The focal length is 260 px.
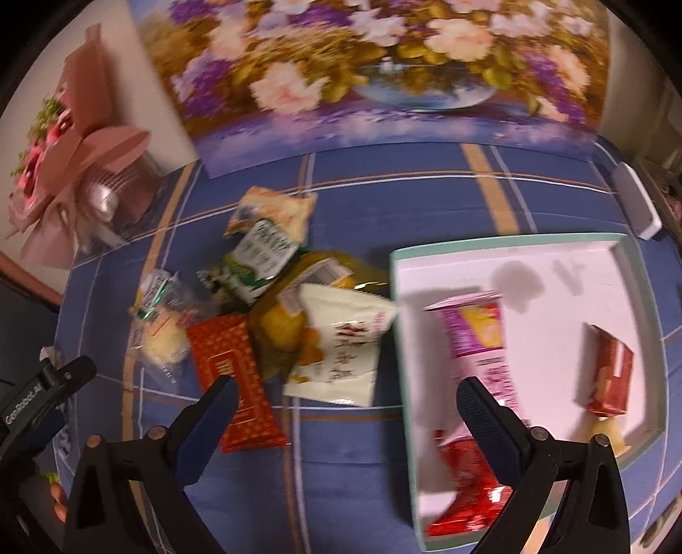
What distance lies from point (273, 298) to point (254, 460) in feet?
0.456

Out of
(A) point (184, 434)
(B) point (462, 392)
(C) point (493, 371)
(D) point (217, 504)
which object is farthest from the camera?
(D) point (217, 504)

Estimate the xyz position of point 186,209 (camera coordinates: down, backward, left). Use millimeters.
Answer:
(-129, -310, 228)

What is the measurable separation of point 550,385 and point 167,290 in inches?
14.95

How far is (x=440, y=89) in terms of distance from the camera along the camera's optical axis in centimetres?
21.0

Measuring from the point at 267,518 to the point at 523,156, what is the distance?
491 mm

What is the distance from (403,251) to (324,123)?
0.199m

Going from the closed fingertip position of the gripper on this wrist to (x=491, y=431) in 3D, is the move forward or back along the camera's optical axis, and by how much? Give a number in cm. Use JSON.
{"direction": "back", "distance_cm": 5.8}

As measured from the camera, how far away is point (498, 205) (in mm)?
226

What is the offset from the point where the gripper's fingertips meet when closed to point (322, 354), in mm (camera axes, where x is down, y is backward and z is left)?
(0, -40, 16)

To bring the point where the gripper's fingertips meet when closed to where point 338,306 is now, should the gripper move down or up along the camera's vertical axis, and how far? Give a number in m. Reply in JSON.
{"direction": "up", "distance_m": 0.032}

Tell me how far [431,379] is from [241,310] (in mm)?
164

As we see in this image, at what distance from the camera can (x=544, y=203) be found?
0.715 feet

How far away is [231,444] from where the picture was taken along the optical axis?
171mm

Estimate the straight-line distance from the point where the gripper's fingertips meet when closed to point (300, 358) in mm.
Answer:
55

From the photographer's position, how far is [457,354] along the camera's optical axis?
153 millimetres

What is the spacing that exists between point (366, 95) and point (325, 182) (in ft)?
0.383

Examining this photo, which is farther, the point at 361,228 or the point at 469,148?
the point at 469,148

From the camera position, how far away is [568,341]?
16.6cm

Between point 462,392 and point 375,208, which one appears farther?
point 375,208

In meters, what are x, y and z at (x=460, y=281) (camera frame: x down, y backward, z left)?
(-0.015, -0.203, -0.096)

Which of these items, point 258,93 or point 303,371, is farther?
point 258,93

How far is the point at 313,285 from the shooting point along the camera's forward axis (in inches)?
6.61

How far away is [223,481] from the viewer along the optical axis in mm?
177

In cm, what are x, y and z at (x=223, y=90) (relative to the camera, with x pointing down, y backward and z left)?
(-24.5, -20.9, 14.3)

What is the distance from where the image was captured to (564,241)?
181 millimetres

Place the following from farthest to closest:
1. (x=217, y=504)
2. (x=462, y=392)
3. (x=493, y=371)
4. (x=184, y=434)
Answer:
(x=217, y=504)
(x=493, y=371)
(x=462, y=392)
(x=184, y=434)
